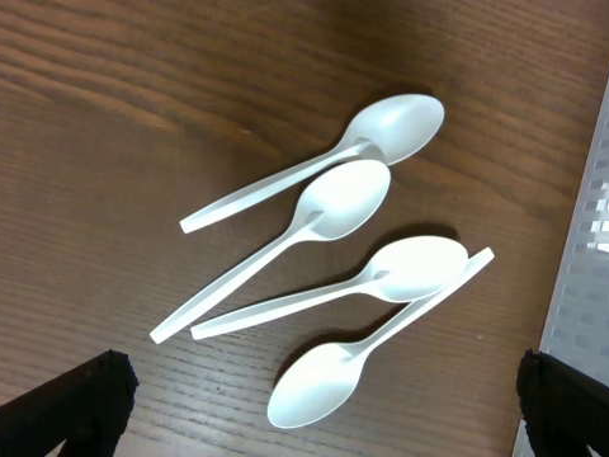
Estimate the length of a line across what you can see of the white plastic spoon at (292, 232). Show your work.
Real size ≈ 15.3 cm
Endpoints: (171, 313), (387, 169)
Size in the image = √((387 - 171)² + (313 - 169)²) = 260 px
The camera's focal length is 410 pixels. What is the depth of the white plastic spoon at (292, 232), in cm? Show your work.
Depth = focal length · real size / size in the image = 410 · 15.3 / 260 = 24.1 cm
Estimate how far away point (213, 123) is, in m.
0.245
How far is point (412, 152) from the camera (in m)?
0.248
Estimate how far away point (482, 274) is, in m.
0.264
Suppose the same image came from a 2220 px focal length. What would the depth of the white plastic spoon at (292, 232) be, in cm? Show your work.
Depth = focal length · real size / size in the image = 2220 · 15.3 / 260 = 130.6 cm
